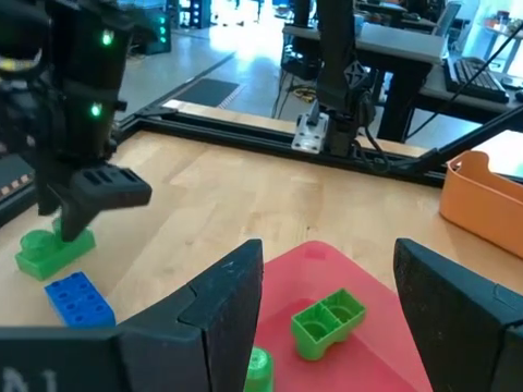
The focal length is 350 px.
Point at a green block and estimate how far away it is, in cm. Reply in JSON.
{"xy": [51, 253], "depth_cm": 33.9}
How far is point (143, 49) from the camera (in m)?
4.336
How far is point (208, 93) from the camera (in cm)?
333.7
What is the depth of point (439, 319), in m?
0.078
